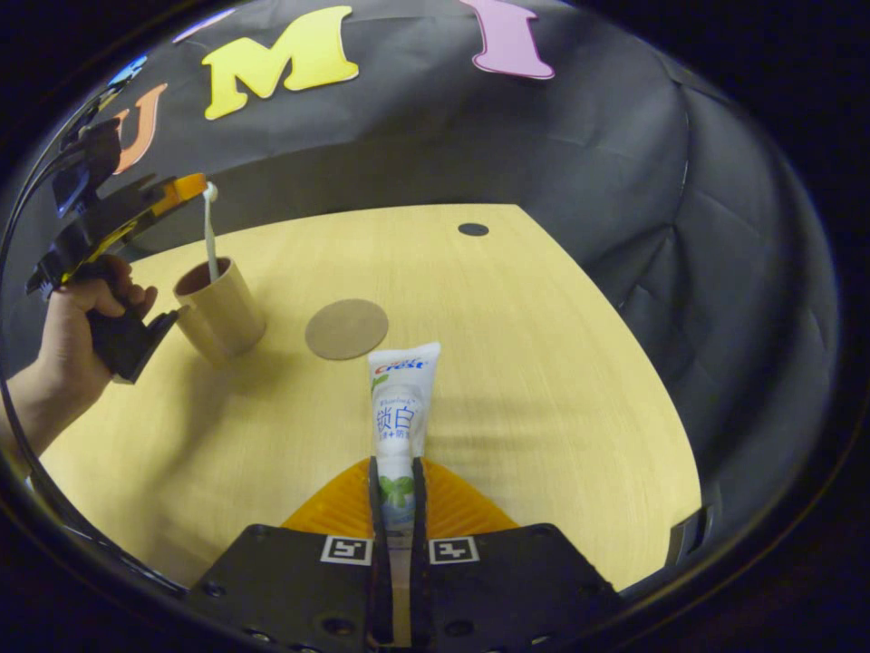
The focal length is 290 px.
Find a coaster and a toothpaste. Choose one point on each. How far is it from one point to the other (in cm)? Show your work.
Coaster: at (347, 327), depth ≈ 31.4 cm
Toothpaste: at (403, 368), depth ≈ 16.3 cm
Gap across the image ≈ 6.8 cm
Depth gap = 31.4 − 16.3 = 15.1 cm
Straight-line distance = √(gap across the image² + depth gap²) = √(6.8² + 15.1²) = 16.6 cm
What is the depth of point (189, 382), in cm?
26.5
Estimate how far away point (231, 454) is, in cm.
20.7
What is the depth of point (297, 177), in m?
0.484
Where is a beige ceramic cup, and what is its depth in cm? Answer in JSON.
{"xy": [222, 320], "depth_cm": 25.7}
